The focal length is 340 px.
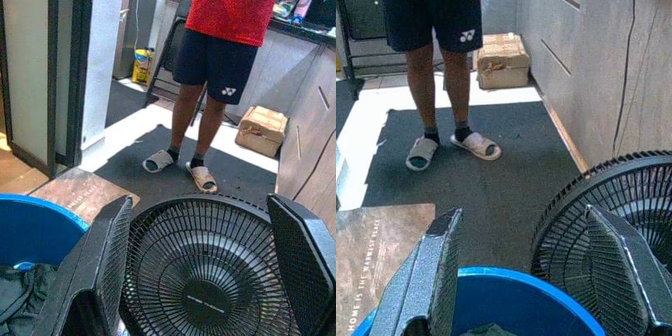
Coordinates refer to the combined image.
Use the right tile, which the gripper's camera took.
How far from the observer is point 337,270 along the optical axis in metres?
0.994

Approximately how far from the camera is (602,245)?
97 mm

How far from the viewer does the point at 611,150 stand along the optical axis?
3.630 feet

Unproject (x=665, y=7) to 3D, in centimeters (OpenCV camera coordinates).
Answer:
(36.0, -35.7, 79.3)

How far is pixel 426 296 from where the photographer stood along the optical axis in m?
0.072

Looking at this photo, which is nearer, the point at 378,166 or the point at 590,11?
the point at 590,11

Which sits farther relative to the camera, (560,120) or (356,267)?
(560,120)

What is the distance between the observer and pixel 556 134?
5.170ft

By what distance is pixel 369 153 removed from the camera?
143.6cm

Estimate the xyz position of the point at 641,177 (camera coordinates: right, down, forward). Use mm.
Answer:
(178, 12, 452)

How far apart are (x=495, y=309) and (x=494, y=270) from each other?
5.9cm

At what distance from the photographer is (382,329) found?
66 mm

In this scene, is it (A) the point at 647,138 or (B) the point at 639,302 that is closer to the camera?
(B) the point at 639,302

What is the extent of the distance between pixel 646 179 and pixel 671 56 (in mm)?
464

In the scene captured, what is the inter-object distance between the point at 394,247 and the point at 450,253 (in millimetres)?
1052

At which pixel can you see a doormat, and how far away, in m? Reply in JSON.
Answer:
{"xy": [357, 264], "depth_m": 1.010}

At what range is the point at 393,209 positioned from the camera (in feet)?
3.890

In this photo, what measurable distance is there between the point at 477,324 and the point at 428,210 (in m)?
0.765
